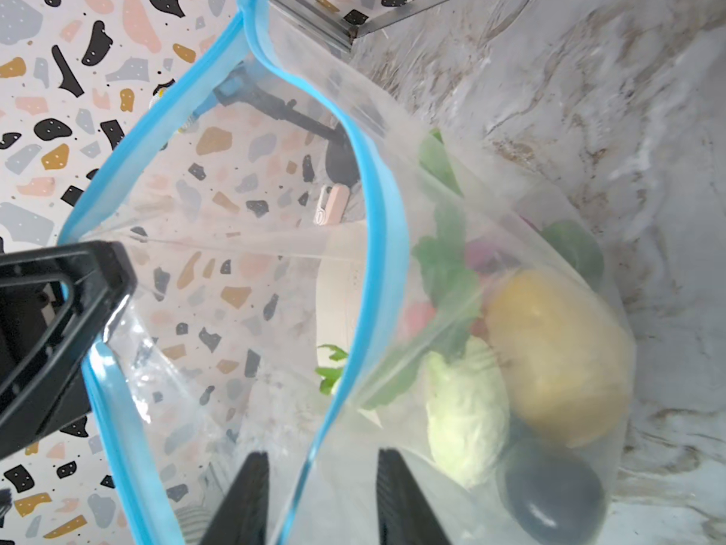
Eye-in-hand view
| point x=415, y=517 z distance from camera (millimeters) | 75 |
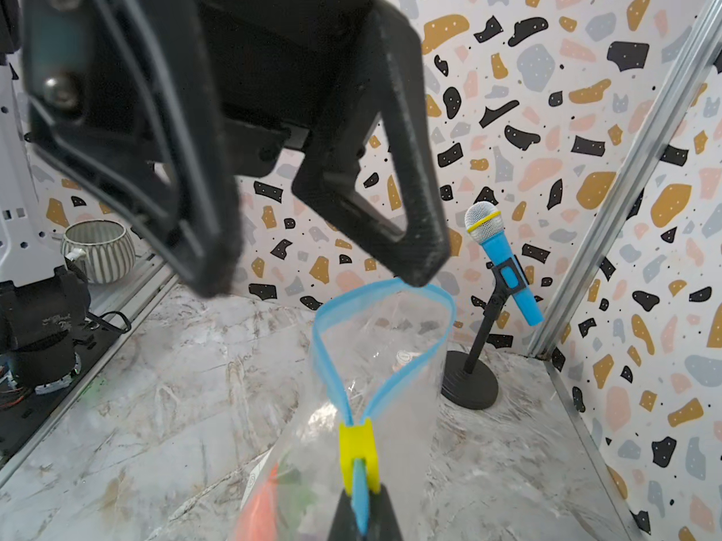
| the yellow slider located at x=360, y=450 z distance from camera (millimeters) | 92 |
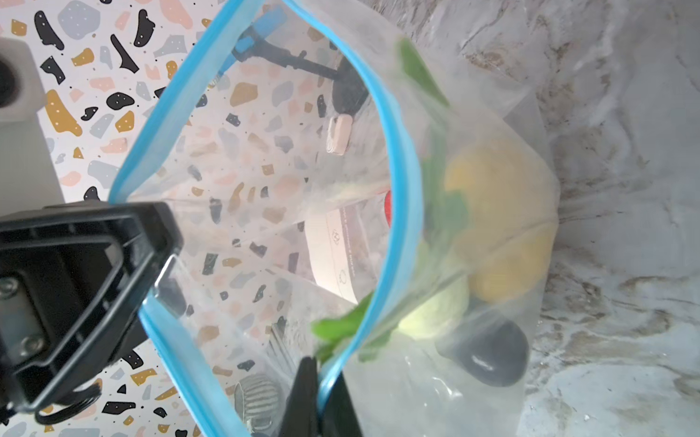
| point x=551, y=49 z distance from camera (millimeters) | 276 |
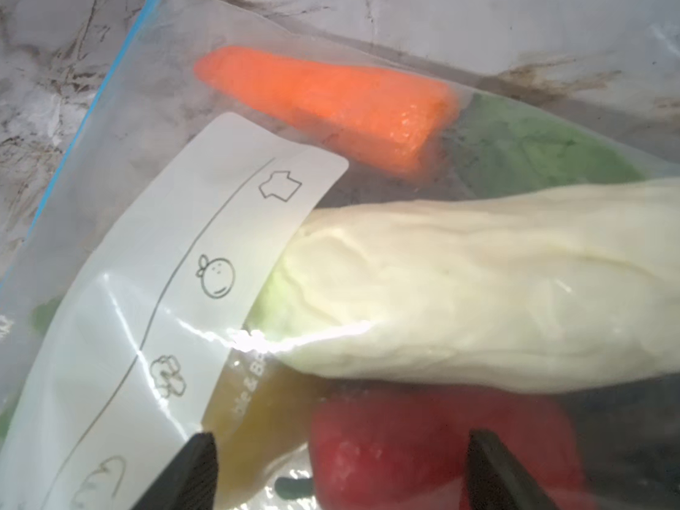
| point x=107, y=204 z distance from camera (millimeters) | 218 |
